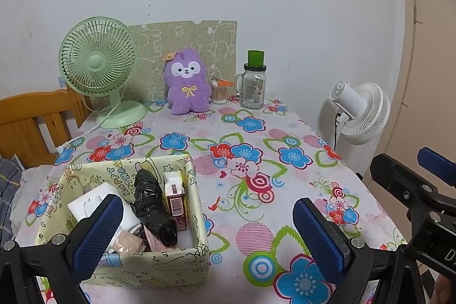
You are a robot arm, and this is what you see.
Input: A tool is carried from the green lid at (x=255, y=57) straight over to the purple plush bunny at (x=185, y=73). Does it head left or right in the picture?
Output: left
Input: Suppose I rotate this shot 90° clockwise to make it portrait. Will the green desk fan at (x=98, y=55) sit lower or higher in the frame than the purple plush bunny at (x=185, y=73)?
Output: higher
Input: If a ripple spread out evenly in all directions from the camera, which object would it pass second, the green desk fan at (x=98, y=55) or the purple plush bunny at (x=185, y=73)?
Output: the purple plush bunny
Input: To put a marker next to the green desk fan at (x=98, y=55) on the side farthest from the green lid at (x=255, y=57), should it go on the left or right of the green desk fan at (x=98, y=55) in the photo?
Output: left
